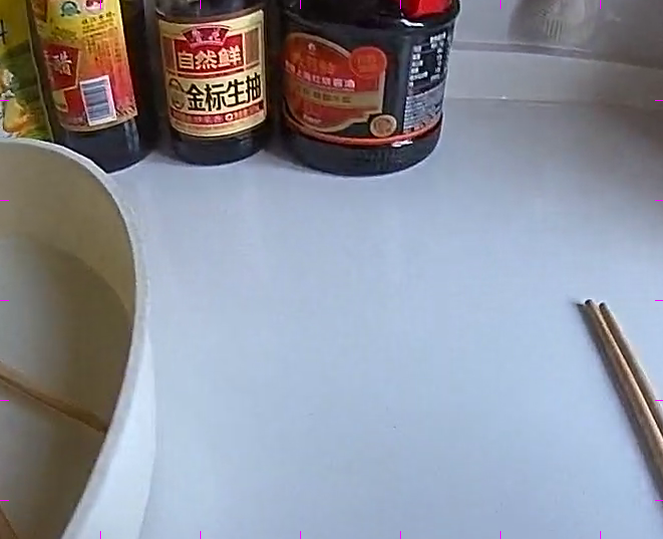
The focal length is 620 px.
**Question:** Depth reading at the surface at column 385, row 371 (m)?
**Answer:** 0.266 m

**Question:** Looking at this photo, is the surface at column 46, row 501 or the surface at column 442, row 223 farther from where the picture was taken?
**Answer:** the surface at column 442, row 223

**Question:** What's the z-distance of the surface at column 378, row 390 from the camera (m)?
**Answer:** 0.259 m

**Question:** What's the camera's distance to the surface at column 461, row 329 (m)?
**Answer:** 0.285 m

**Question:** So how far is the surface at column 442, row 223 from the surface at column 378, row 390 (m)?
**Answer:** 0.119 m

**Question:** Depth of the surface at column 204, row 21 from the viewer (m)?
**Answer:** 0.310 m

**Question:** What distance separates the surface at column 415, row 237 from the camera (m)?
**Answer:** 0.331 m

